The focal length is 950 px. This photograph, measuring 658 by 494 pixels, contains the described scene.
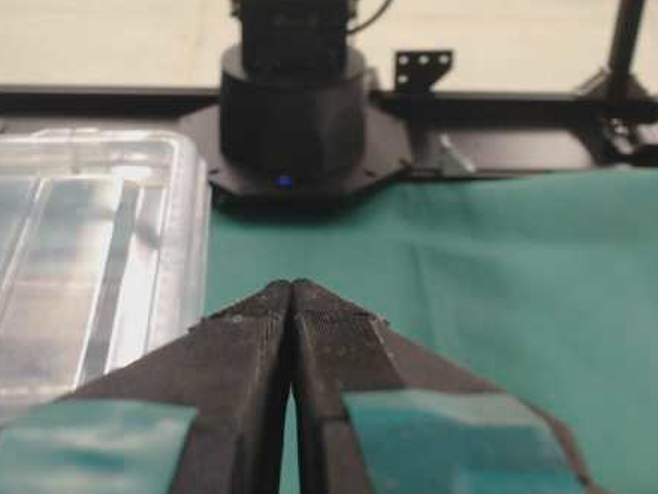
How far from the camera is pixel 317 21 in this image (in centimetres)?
56.0

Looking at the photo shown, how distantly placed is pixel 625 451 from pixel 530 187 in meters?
0.22

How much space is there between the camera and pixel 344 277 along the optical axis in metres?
0.55

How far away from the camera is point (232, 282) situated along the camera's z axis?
54.2 cm

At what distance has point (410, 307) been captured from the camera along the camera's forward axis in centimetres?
53.2

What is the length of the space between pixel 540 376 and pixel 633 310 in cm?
8.5

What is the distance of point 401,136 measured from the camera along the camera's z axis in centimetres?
66.1

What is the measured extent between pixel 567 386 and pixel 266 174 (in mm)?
230

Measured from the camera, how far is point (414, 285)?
0.55 m

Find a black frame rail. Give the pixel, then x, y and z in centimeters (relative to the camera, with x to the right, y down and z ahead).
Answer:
(531, 105), at (15.1, -10.5, 72.1)

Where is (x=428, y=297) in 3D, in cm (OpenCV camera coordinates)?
(5.6, 2.8, 54.1)

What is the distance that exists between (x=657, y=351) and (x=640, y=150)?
0.20 metres

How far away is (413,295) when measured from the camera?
0.54m

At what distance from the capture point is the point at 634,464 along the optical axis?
0.44 m

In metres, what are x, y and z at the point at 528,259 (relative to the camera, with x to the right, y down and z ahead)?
(0.119, 0.008, 0.576)
